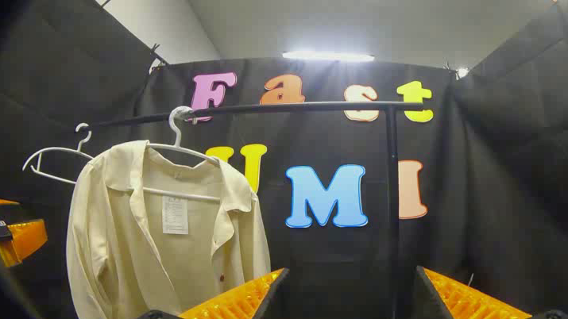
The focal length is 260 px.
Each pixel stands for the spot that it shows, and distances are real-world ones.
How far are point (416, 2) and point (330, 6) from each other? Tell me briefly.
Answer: 82.7cm
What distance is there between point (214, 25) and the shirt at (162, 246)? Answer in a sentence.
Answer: I'd say 283.3cm.
